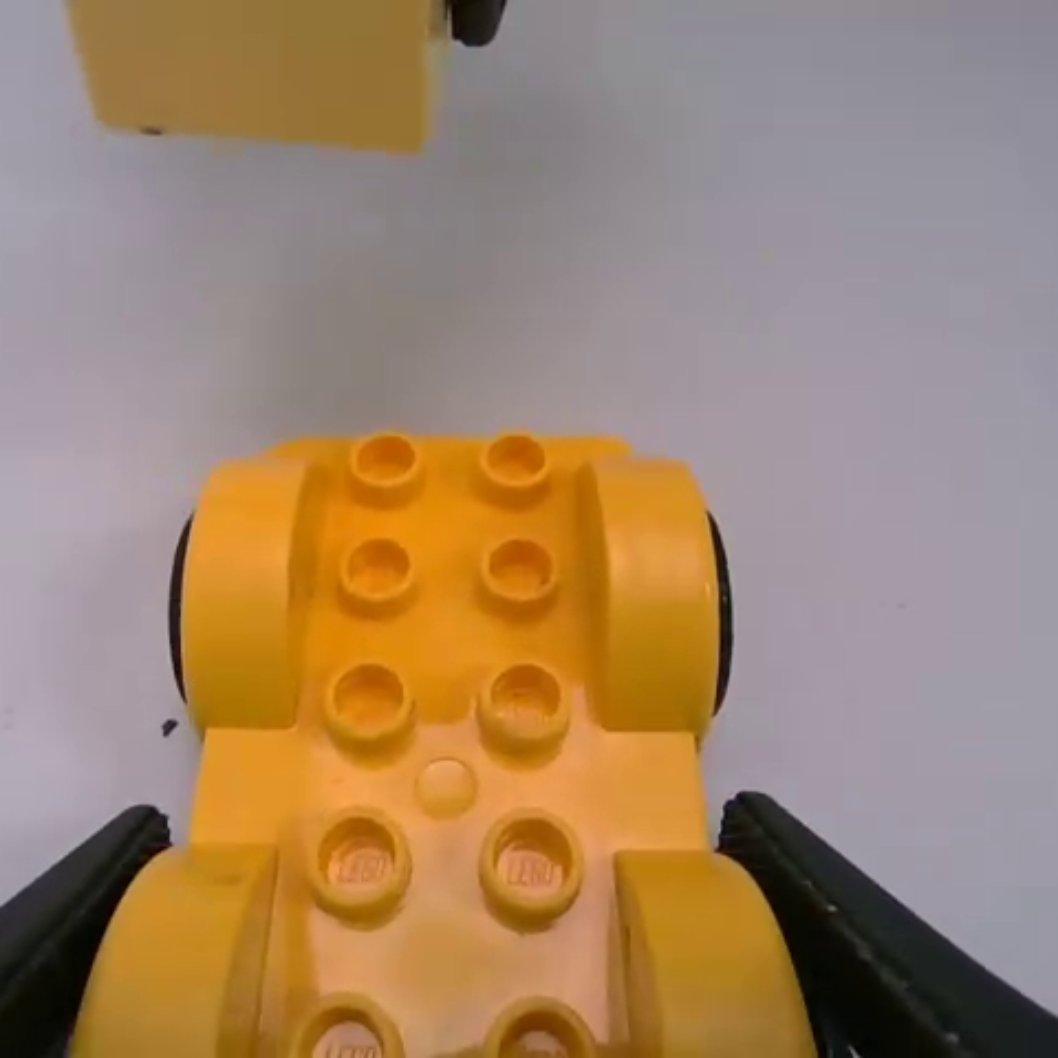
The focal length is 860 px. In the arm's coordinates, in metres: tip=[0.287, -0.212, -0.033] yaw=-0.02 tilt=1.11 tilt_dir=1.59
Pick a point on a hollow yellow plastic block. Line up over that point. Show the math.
Hollow yellow plastic block: at (340, 71)
Where the gripper would land: (444, 849)
Error right in the picture: about -0.005 m
Error up in the picture: about 0.054 m
Picture right, in the arm's axes = (cos(yaw), sin(yaw)) = (cos(-0.02), sin(-0.02)) = (1.000, -0.020)
Picture up, in the arm's axes = (-sin(yaw), cos(yaw)) = (0.020, 1.000)
Move = error right * picture right + error up * picture up = -0.005 * (1.000, -0.020) + 0.054 * (0.020, 1.000) = (-0.004, 0.054) m
New position = tip + move = (0.287, -0.212) + (-0.004, 0.054) = (0.283, -0.158) m
Distance to move = sqrt((-0.004)^2 + 0.054^2) = 0.054 m
Lined up before moving (within 0.02 m)? 0.054 >= 0.02, so no
